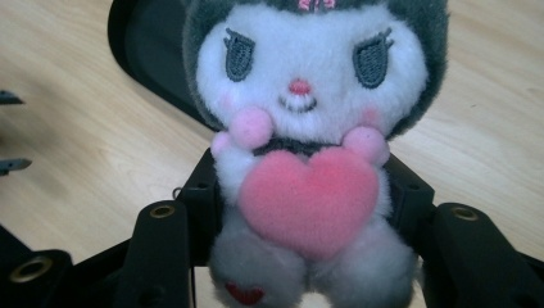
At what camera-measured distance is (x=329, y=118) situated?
0.248 ft

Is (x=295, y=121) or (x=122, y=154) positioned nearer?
(x=295, y=121)

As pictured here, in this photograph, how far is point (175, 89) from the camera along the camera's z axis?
31.5 cm

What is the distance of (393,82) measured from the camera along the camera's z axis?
0.241 ft

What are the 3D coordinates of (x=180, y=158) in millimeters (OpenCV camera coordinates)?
(-100, 5, 307)

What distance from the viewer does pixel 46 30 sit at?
1.142 feet

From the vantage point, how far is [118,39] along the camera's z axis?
31.9cm

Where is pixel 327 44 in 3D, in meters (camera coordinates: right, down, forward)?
(0.014, -0.027, 0.069)

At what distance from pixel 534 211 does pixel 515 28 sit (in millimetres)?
178

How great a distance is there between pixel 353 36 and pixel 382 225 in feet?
0.17

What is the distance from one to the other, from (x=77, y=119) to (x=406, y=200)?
1.223 ft

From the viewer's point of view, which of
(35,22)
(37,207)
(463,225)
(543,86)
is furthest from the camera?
(35,22)

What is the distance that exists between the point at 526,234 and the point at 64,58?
0.53 metres

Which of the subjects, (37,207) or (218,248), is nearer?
(218,248)

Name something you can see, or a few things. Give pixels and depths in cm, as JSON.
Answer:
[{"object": "plush toy", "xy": [308, 146], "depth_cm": 7.9}]

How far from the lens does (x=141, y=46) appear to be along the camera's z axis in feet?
1.07

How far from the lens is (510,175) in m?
0.26

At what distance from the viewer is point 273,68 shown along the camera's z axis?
0.236 ft
